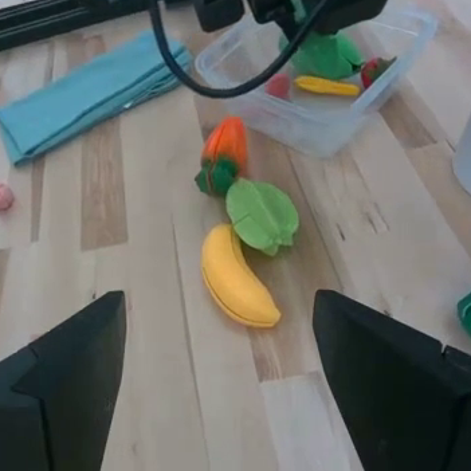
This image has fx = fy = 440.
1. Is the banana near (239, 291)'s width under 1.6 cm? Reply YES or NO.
NO
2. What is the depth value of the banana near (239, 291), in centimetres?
31.9 cm
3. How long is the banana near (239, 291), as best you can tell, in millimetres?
82 mm
